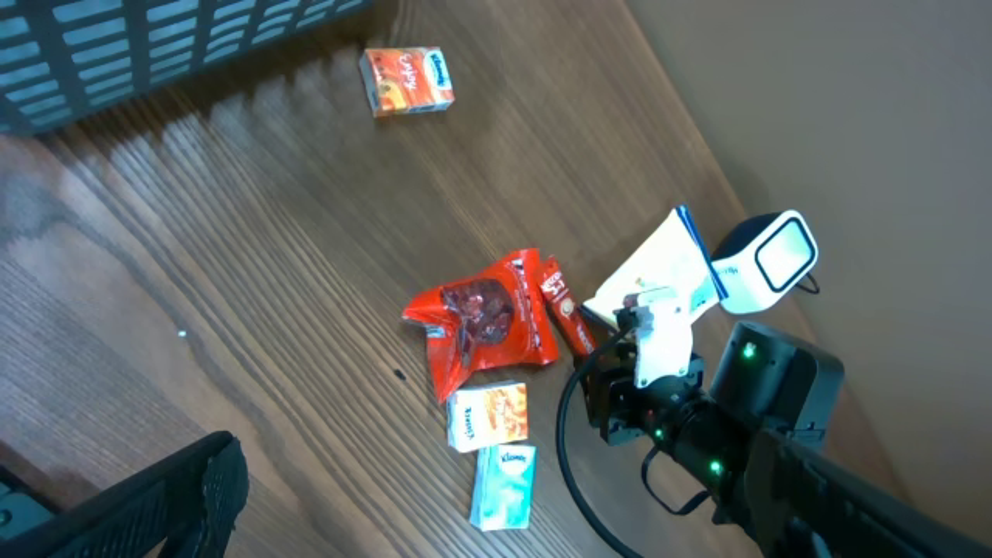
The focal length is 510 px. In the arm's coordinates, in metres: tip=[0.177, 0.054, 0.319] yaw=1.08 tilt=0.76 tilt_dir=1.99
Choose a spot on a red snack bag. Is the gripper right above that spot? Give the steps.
Red snack bag: at (481, 315)
Spot straight below the gripper: (273, 366)
Offset right in the picture ≈ 0.156 m
Offset up in the picture ≈ 0.043 m
Picture right, in the arm's axes = (cos(yaw), sin(yaw)) = (cos(1.08), sin(1.08)) = (0.471, 0.882)
Picture up, in the arm's axes = (-sin(yaw), cos(yaw)) = (-0.882, 0.471)
Move = offset right * picture right + offset up * picture up = 0.156 * (0.471, 0.882) + 0.043 * (-0.882, 0.471) = (0.036, 0.158) m
New position = tip + move = (0.177, 0.054) + (0.036, 0.158) = (0.213, 0.212) m
Length of the move = sqrt(0.036^2 + 0.158^2) = 0.162 m
Lined up (within 0.02 m)? 0.162 >= 0.02, so no
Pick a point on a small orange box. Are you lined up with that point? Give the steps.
Small orange box: at (405, 72)
Spot straight below the gripper: (273, 366)
Offset right in the picture ≈ 0.087 m
Offset up in the picture ≈ 0.253 m
Picture right, in the arm's axes = (cos(yaw), sin(yaw)) = (cos(1.08), sin(1.08)) = (0.471, 0.882)
Picture up, in the arm's axes = (-sin(yaw), cos(yaw)) = (-0.882, 0.471)
Move = offset right * picture right + offset up * picture up = 0.087 * (0.471, 0.882) + 0.253 * (-0.882, 0.471) = (-0.182, 0.196) m
New position = tip + move = (0.177, 0.054) + (-0.182, 0.196) = (-0.005, 0.250) m
Length of the move = sqrt((-0.182)^2 + 0.196^2) = 0.267 m
Lined up (within 0.02 m)? 0.267 >= 0.02, so no
